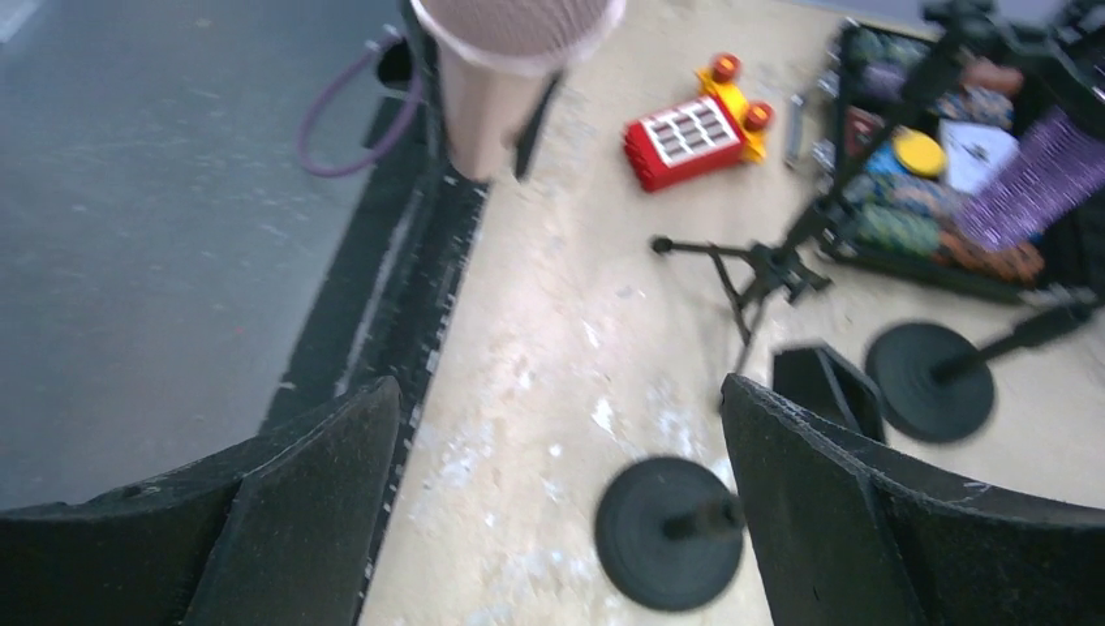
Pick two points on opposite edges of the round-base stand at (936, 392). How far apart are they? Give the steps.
Actual size ≈ 10.2 cm
Edge pixels: (908, 324), (957, 440)
Size in pixels = √((957 - 908)² + (440 - 324)²) = 126 px
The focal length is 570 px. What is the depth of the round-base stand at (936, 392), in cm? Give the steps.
Distance from the camera = focal length · actual size / size in pixels = 570 · 10.2 / 126 = 46.1 cm
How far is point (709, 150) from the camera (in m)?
0.519
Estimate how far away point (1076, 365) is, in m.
0.503
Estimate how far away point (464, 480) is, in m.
0.426
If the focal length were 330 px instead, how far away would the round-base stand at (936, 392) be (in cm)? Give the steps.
Distance from the camera = focal length · actual size / size in pixels = 330 · 10.2 / 126 = 26.7 cm
